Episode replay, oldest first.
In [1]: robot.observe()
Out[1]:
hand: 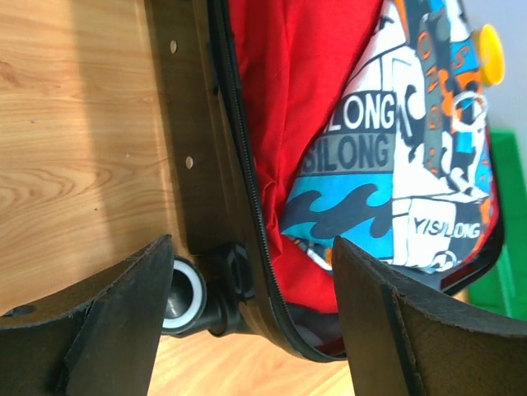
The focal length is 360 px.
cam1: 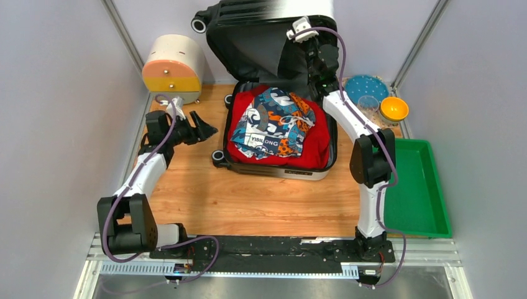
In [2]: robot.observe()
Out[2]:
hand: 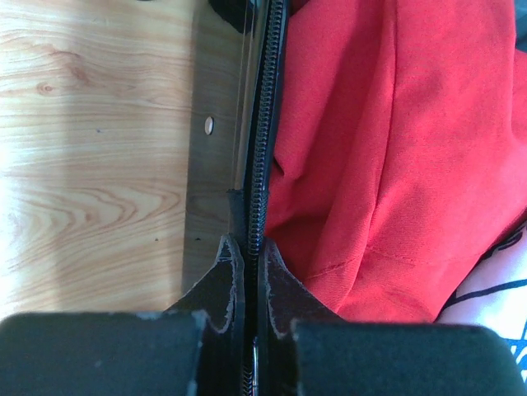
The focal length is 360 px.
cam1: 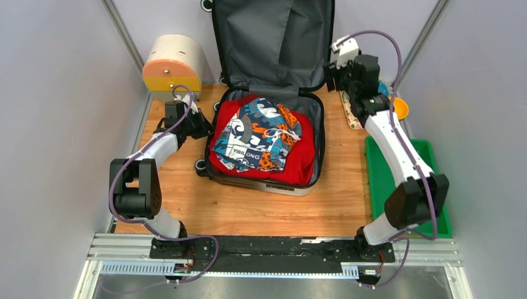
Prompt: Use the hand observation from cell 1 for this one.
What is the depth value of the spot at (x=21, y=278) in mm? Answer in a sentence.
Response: The camera sees the spot at (x=21, y=278) at a depth of 227 mm.

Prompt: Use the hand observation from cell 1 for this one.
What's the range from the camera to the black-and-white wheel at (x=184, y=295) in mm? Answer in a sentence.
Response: The black-and-white wheel at (x=184, y=295) has a depth from the camera of 245 mm.

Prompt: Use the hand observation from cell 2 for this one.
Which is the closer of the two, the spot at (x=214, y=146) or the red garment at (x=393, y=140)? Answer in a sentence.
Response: Comparing the spot at (x=214, y=146) and the red garment at (x=393, y=140), the smaller distance from the camera belongs to the red garment at (x=393, y=140).

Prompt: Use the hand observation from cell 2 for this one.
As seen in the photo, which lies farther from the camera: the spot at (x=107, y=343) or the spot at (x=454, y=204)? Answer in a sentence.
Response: Of the pair the spot at (x=107, y=343) and the spot at (x=454, y=204), the one farther out is the spot at (x=454, y=204).

